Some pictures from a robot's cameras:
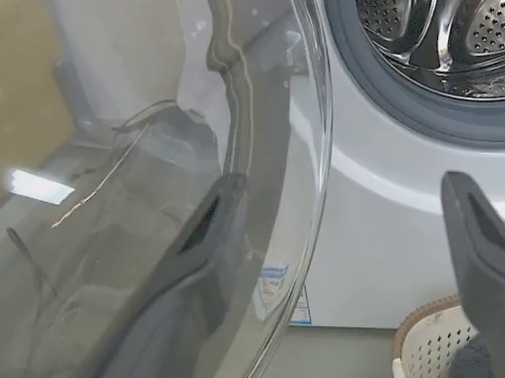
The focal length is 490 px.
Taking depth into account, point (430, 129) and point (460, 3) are 38.0cm apart.
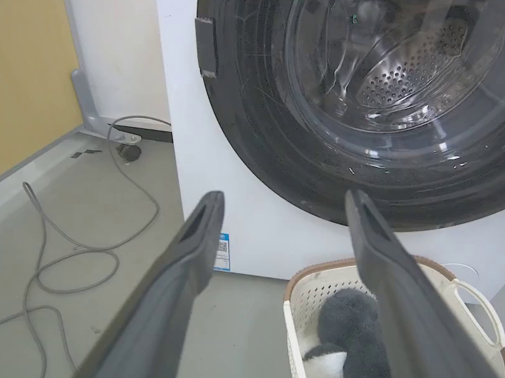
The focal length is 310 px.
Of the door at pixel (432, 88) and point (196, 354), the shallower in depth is the door at pixel (432, 88).
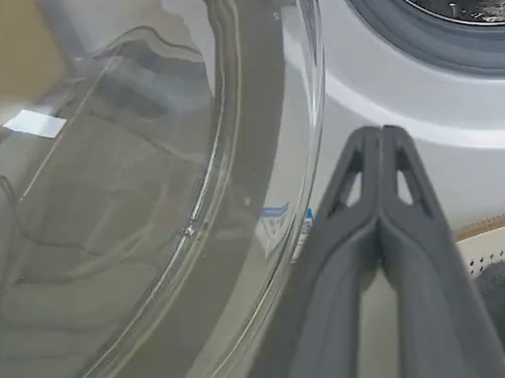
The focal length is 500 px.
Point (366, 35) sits 44.8cm from the camera.
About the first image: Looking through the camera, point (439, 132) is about 47.5cm away.
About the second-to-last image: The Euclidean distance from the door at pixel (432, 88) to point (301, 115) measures 18.3cm.
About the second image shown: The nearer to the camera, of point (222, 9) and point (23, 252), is point (222, 9).
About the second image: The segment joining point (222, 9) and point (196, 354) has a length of 53.1cm.
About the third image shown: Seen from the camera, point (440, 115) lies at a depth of 48.8cm.
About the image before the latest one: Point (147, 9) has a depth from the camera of 87.6cm.
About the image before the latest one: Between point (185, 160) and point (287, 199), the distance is 16.9cm.
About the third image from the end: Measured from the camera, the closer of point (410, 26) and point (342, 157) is point (342, 157).
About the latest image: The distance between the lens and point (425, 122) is 49.7cm.
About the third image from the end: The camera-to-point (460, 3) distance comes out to 72.6cm.
